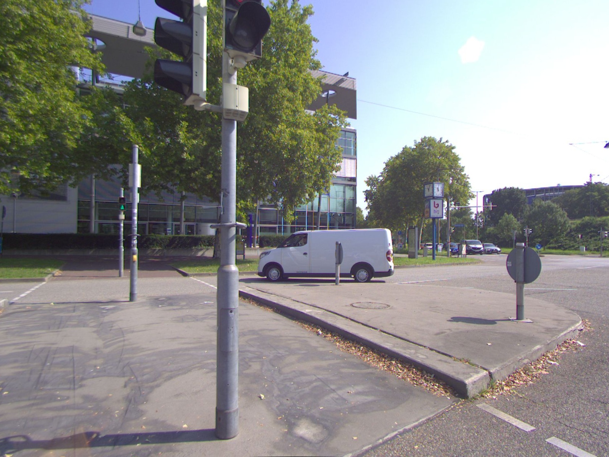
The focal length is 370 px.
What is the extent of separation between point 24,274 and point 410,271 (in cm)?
1547

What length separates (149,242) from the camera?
1151 inches

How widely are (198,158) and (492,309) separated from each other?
631 inches

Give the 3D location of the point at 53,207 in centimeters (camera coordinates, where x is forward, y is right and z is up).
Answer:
(3559, -2408, 192)

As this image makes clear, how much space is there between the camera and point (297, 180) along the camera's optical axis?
21.1 meters

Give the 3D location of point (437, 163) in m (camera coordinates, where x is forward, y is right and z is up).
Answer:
(49.21, 17.28, 8.11)

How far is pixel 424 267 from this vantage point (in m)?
19.1

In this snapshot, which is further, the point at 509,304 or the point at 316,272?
the point at 316,272

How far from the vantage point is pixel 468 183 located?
5213cm

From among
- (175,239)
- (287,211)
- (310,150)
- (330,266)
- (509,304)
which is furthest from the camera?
(175,239)

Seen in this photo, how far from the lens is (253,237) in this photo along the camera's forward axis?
40.7m

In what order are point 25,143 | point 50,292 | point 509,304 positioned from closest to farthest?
1. point 509,304
2. point 50,292
3. point 25,143

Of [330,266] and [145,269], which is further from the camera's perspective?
[145,269]

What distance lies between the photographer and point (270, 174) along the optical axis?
20.9m

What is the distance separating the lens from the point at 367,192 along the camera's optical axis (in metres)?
69.3

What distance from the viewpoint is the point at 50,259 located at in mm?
19320

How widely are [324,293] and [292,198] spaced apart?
13.3m

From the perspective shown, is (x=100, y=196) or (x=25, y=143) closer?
(x=25, y=143)

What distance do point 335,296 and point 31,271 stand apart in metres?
12.7

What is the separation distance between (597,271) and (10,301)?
776 inches

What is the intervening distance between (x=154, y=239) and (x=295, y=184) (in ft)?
46.3

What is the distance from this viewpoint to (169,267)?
18308 millimetres

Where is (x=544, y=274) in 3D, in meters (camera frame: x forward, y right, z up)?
(14.63, 9.27, -1.69)
